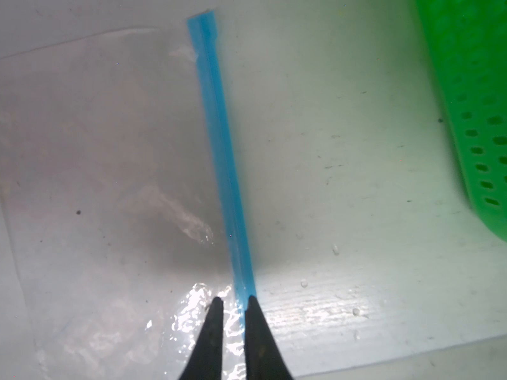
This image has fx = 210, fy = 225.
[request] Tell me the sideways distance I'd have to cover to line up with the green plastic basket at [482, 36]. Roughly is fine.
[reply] right by 9 centimetres
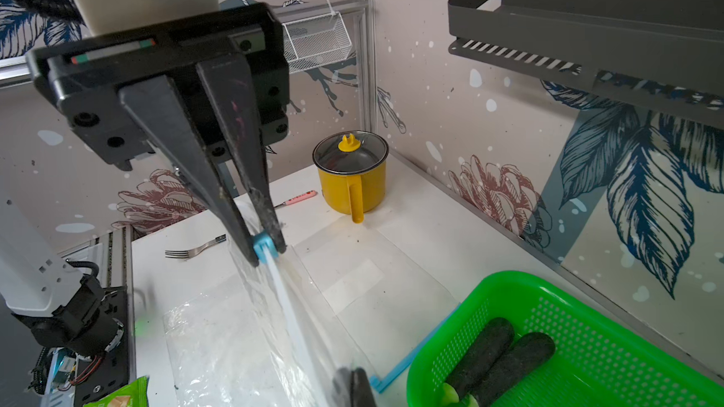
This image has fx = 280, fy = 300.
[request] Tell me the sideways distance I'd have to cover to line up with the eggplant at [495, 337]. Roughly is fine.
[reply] right by 21 centimetres
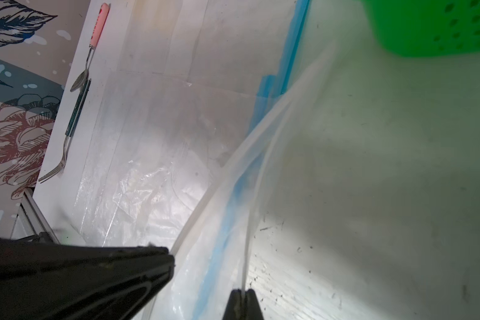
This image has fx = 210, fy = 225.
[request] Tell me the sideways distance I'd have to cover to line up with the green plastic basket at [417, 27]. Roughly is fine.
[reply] right by 9 centimetres
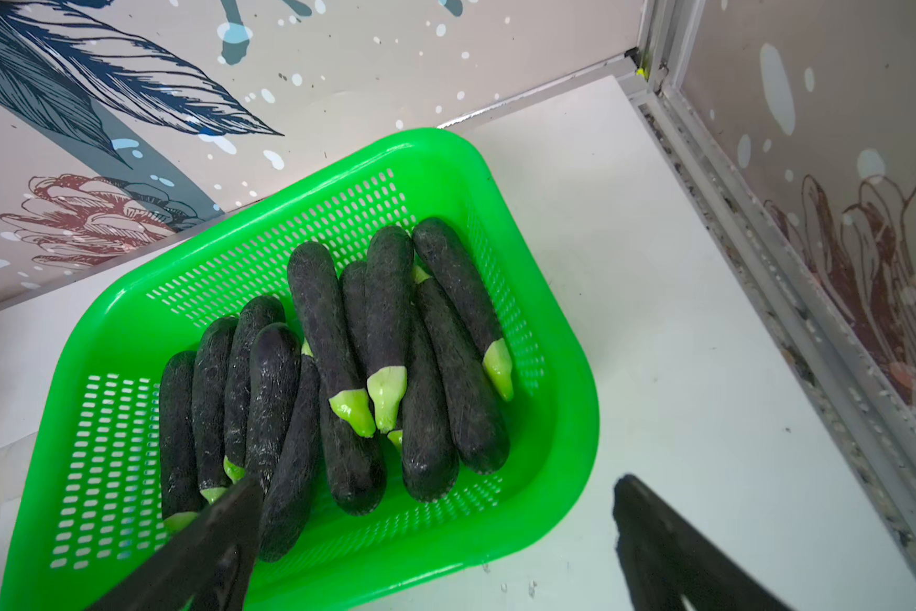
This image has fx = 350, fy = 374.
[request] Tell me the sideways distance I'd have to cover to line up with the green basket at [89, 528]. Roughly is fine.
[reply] left by 25 centimetres
